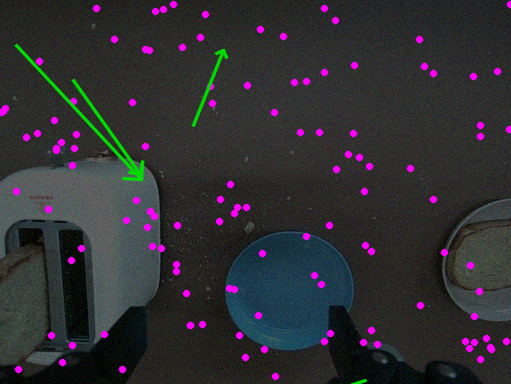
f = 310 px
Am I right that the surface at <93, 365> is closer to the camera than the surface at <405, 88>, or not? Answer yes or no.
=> yes
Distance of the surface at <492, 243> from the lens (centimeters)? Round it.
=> Roughly 47 cm.
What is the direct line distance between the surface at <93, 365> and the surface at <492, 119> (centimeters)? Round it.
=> I get 56 cm.
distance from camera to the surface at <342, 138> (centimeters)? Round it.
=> It's roughly 46 cm from the lens.
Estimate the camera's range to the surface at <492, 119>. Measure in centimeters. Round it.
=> Its depth is about 45 cm.
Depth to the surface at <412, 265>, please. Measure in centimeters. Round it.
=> It's 50 cm away.
